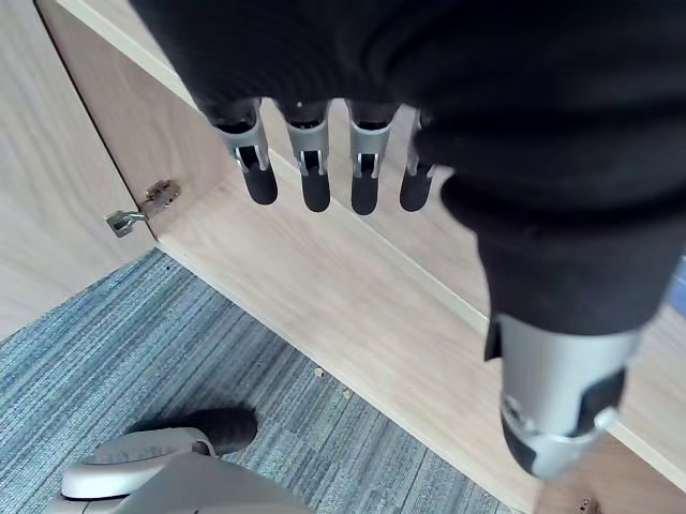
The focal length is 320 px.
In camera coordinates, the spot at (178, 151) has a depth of 41.7 cm.
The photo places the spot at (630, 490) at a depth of 46.7 cm.
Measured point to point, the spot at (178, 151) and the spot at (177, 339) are 30.4 cm apart.
